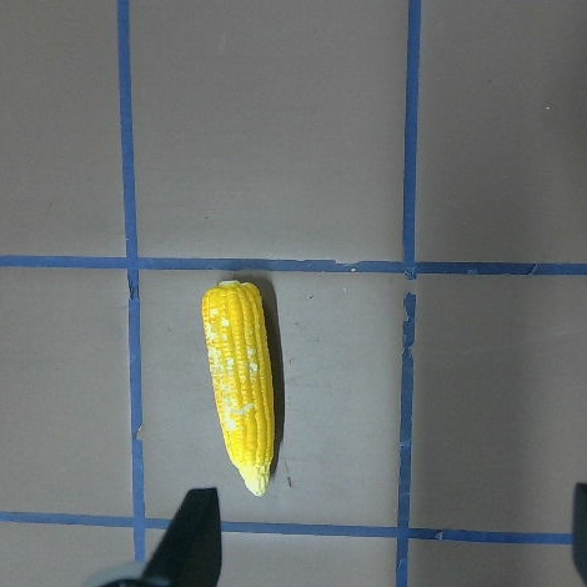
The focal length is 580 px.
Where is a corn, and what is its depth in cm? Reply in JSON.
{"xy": [239, 361], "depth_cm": 45.5}
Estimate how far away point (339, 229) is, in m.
0.487
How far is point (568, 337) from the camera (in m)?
0.489
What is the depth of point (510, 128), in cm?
47.1
